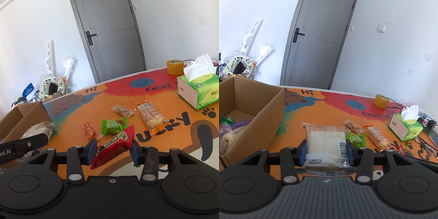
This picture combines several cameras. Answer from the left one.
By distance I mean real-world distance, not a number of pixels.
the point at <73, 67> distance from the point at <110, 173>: 188.4 cm
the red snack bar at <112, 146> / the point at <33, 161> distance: 7.6 cm
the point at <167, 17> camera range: 83.0 cm
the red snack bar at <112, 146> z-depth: 12.2 cm
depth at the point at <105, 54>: 180.0 cm
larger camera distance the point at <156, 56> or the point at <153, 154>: The point at <156, 56>
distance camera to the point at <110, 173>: 19.9 cm
